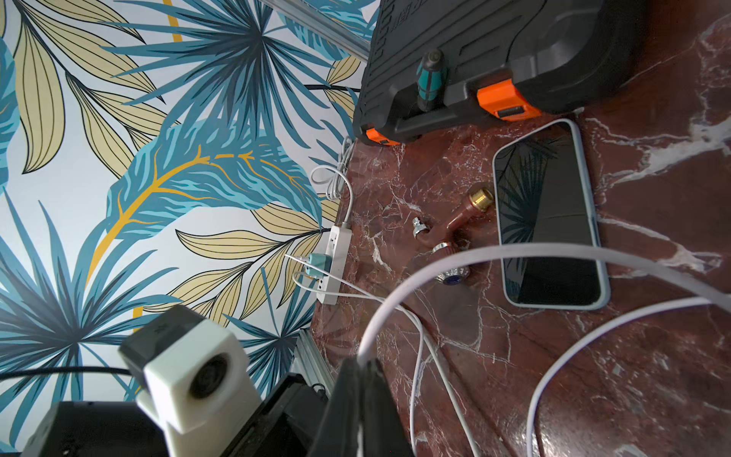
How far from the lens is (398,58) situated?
36.9cm

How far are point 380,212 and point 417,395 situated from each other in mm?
272

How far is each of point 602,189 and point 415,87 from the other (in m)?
0.224

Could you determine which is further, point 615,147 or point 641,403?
point 615,147

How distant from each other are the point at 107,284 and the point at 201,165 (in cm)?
29.0

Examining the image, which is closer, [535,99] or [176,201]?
[535,99]

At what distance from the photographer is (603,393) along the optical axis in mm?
178

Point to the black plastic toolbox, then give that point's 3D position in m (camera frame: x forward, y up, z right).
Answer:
(493,39), at (0.223, 0.150, 0.117)

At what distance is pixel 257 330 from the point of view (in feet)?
2.212

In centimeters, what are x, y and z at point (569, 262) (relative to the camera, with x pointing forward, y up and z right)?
(20.2, -2.8, 16.6)

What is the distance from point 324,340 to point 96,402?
44.4 cm

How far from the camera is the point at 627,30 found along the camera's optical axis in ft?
0.573

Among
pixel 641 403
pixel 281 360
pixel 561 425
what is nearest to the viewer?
pixel 641 403

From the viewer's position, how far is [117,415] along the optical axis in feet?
0.533

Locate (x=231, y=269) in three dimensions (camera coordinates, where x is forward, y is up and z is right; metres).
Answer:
(0.624, -0.101, -0.311)

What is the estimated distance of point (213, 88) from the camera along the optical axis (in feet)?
1.827

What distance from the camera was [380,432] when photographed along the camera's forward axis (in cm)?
6.1

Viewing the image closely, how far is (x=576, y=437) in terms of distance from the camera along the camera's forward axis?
0.608 ft
